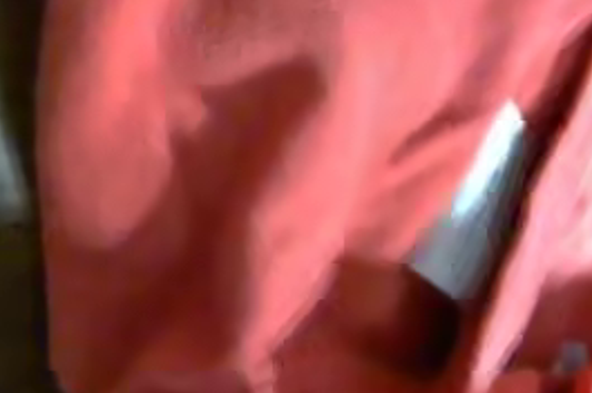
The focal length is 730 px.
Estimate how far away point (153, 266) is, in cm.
8.1
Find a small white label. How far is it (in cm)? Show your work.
Position in the image: (468, 202)
Edge pixels: (435, 288), (524, 146)
Apparent span = √((524 − 435)² + (288 − 146)²) = 168 px
Actual span ≈ 2.9 cm
Depth = focal length × actual span ÷ apparent span = 730 × 2.9 ÷ 168 = 12.6 cm
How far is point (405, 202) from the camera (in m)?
0.11
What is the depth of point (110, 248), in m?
0.08
